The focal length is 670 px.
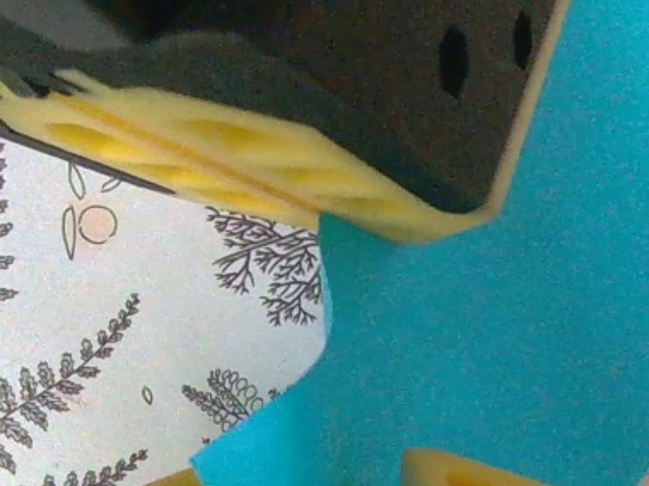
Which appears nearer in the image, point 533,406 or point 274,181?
point 274,181

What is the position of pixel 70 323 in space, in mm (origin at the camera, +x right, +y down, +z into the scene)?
(-46, 15, 122)

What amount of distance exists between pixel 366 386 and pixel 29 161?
7.6 cm

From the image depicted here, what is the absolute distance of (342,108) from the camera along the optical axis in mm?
44

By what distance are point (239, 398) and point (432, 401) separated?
0.119ft

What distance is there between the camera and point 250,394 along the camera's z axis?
12.8 centimetres

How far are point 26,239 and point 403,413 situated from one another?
0.250 ft

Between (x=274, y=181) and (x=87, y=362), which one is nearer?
(x=274, y=181)

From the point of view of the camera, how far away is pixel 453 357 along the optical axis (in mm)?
126

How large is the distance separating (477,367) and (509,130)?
72 mm

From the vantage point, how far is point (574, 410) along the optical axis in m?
0.136

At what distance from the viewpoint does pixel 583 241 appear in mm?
143

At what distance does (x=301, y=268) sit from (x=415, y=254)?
0.081 feet

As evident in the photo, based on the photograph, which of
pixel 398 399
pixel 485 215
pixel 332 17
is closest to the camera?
pixel 332 17

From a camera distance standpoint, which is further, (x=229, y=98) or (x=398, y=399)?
(x=398, y=399)

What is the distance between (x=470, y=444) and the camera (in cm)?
12.5

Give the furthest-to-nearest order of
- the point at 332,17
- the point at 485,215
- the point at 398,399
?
the point at 398,399 > the point at 485,215 > the point at 332,17

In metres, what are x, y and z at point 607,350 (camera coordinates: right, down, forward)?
(0.060, 0.023, 0.140)

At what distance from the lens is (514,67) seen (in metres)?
0.064

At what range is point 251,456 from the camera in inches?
2.92

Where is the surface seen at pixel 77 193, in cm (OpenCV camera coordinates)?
(-4.7, -1.0, 12.8)

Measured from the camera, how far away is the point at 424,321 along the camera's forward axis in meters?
0.124
